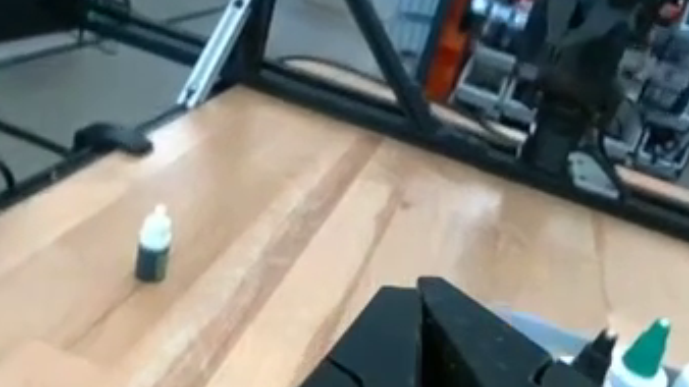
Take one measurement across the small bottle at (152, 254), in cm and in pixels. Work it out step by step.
True span: about 4.8 cm
Edge pixels: (149, 282), (159, 205)
Span in the image = sqrt((159 - 149)^2 + (282 - 205)^2) = 78 px
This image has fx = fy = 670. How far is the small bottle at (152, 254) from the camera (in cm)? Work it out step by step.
Distance from the camera = focal length * true span / span in the image = 670 * 4.8 / 78 = 41.2 cm
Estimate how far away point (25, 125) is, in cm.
227.2
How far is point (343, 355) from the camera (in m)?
0.077
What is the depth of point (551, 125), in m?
0.703
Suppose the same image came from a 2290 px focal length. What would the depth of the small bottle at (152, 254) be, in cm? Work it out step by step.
Distance from the camera = focal length * true span / span in the image = 2290 * 4.8 / 78 = 140.9 cm
